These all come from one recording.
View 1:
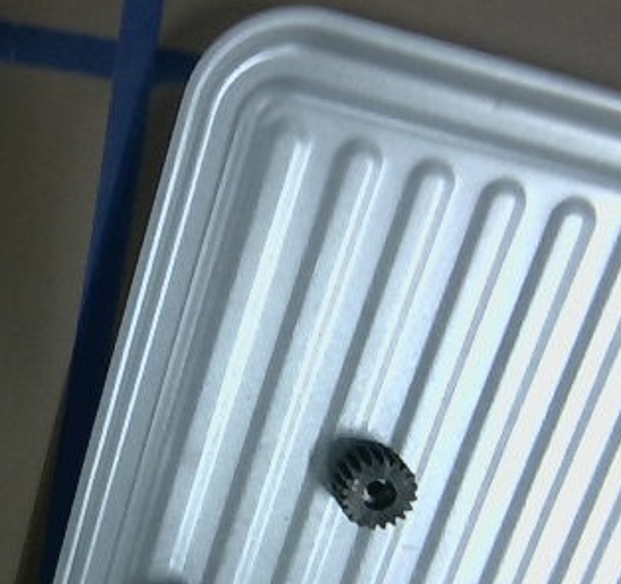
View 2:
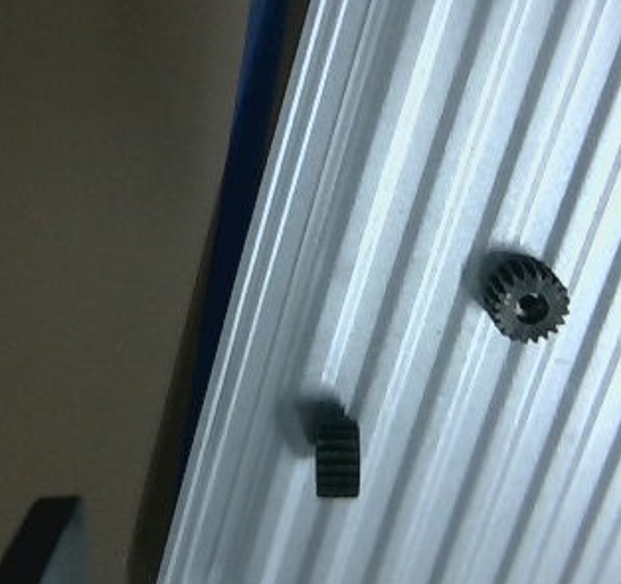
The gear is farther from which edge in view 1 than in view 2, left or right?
right
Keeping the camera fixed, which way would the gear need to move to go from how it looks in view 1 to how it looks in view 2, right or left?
right
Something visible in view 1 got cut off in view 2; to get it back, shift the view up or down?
up
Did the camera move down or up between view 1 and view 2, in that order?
down
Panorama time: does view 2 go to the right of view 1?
no
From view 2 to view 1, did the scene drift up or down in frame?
down
